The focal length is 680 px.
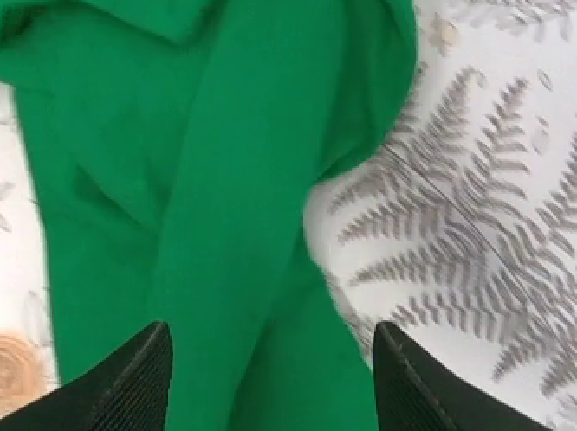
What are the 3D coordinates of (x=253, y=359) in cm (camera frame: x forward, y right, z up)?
(27.1, -1.4, -5.8)

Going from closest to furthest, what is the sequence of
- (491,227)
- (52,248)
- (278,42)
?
(278,42), (491,227), (52,248)

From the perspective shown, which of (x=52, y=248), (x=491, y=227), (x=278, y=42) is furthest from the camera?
(x=52, y=248)

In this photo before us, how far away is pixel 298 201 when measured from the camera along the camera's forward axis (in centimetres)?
24.6

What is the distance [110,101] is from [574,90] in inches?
6.70

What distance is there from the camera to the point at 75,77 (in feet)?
0.827

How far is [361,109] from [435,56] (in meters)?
0.035

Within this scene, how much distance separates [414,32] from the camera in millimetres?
249

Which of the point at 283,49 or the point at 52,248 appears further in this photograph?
the point at 52,248

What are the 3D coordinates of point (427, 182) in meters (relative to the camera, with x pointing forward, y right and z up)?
(0.267, 0.054, 0.013)

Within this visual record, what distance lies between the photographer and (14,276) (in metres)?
0.316

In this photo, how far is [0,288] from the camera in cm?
31.8

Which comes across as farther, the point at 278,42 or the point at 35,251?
the point at 35,251

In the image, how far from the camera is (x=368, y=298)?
27.5 cm

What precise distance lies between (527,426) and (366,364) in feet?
0.619

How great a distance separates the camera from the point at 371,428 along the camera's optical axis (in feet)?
0.887

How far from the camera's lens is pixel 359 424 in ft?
0.891

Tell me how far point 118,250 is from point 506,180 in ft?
0.522

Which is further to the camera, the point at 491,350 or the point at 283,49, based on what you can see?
the point at 491,350

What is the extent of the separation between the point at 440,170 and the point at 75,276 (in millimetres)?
162

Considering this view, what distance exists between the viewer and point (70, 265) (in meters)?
0.297

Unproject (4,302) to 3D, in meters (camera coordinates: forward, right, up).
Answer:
(0.319, -0.135, -0.041)

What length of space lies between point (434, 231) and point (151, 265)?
0.115m
